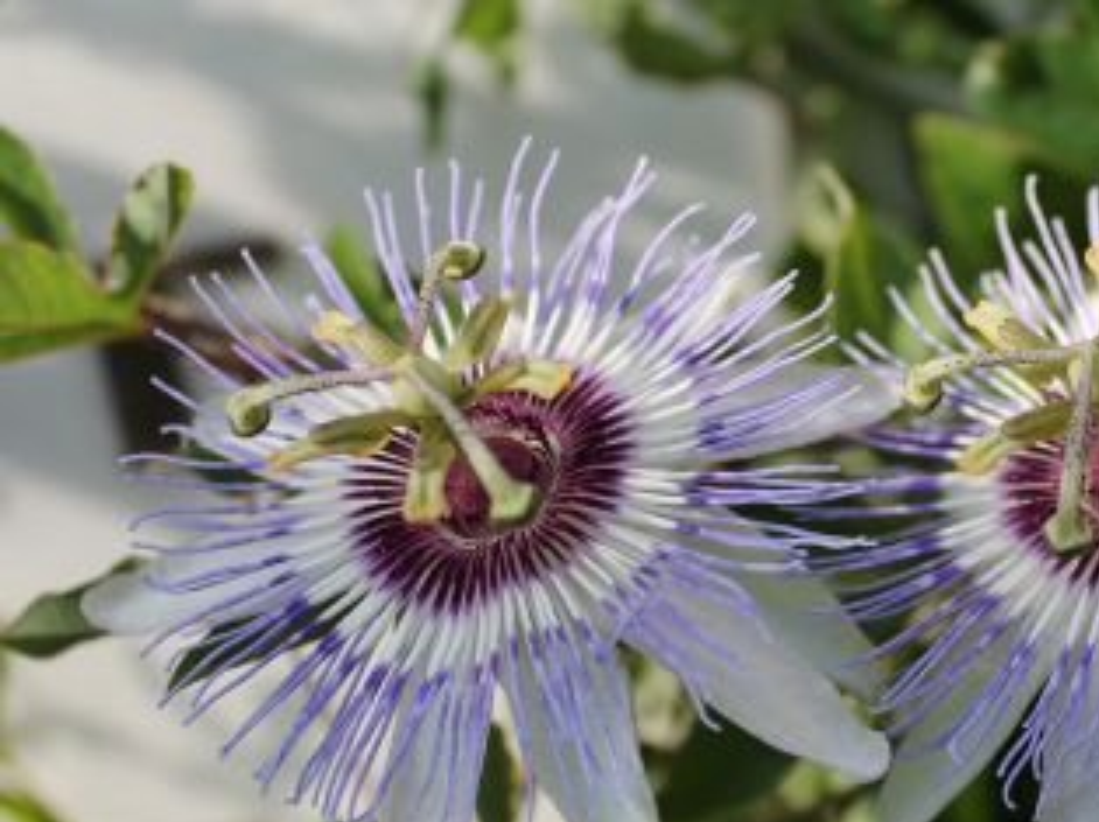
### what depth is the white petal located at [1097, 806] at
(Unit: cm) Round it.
Depth: 34 centimeters.

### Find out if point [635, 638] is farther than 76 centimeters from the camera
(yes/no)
No

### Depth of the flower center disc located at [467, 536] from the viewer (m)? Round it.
Maybe 0.35 meters.

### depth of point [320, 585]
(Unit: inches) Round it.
The depth is 14 inches.

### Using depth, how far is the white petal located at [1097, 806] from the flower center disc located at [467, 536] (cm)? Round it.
approx 7 centimeters

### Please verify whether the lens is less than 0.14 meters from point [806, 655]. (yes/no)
No

